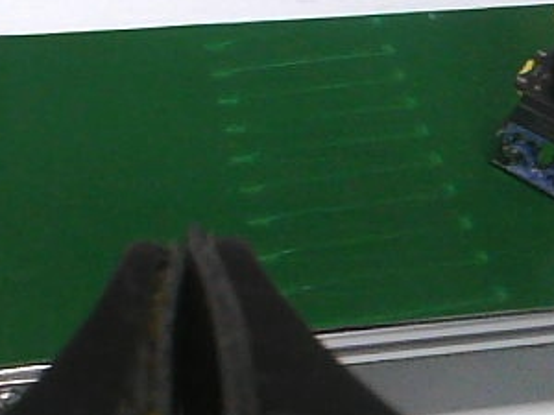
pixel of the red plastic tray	Not visible
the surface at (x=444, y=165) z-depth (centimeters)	35.5
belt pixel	(x=50, y=225)
